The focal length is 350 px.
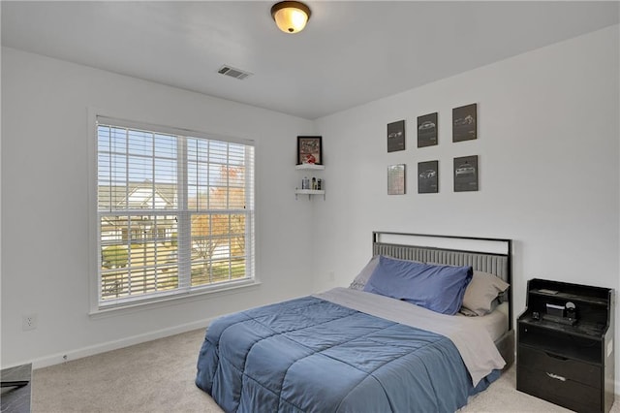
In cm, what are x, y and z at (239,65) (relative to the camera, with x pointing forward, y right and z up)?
(301, -61, 122)

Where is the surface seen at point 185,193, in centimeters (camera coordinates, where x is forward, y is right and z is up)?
(367, -131, 14)

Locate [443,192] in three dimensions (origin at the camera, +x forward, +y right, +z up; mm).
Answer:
(3393, 1297, 137)

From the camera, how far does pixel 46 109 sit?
113 inches

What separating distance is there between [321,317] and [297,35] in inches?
80.6

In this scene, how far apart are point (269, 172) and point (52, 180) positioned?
7.18ft

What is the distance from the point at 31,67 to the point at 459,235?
12.9ft

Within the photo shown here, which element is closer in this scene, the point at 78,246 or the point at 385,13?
the point at 385,13

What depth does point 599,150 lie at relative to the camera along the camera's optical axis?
249 centimetres

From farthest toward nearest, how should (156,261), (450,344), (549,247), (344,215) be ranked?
(344,215)
(156,261)
(549,247)
(450,344)

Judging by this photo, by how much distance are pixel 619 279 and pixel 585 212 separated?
1.62 feet

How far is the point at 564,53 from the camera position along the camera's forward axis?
8.63ft

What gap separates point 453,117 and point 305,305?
2.20m

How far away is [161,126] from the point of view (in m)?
3.49

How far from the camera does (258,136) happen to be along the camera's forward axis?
166 inches

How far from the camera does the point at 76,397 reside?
7.85ft

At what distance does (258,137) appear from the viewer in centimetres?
422

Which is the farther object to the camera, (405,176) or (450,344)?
(405,176)

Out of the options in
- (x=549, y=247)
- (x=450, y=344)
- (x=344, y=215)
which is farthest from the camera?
(x=344, y=215)

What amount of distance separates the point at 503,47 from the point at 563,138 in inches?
32.8

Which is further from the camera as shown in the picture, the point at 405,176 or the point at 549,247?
the point at 405,176

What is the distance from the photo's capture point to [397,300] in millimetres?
2965

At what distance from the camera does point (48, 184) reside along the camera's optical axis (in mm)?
2881
